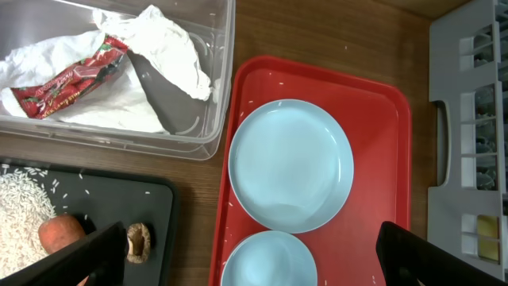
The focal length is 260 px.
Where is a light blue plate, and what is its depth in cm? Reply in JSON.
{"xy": [291, 167], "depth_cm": 37.3}
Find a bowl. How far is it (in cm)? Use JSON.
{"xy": [271, 260], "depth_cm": 34.2}
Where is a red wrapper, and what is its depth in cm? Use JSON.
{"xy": [46, 98], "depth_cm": 27.7}
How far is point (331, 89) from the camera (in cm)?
40.9
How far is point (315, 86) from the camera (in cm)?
40.3
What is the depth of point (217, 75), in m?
0.360
